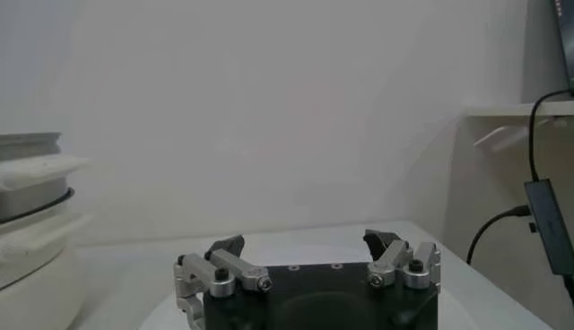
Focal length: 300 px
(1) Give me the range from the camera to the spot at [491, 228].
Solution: The spot at [491, 228] sits about 64.8 cm away.
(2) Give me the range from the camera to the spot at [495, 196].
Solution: The spot at [495, 196] sits about 64.2 cm away.
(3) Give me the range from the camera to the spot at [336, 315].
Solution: The spot at [336, 315] sits about 12.6 cm away.
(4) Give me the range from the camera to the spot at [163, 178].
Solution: The spot at [163, 178] sits about 57.4 cm away.
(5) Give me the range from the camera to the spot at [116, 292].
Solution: The spot at [116, 292] sits about 41.1 cm away.
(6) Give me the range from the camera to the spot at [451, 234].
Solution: The spot at [451, 234] sits about 65.9 cm away.
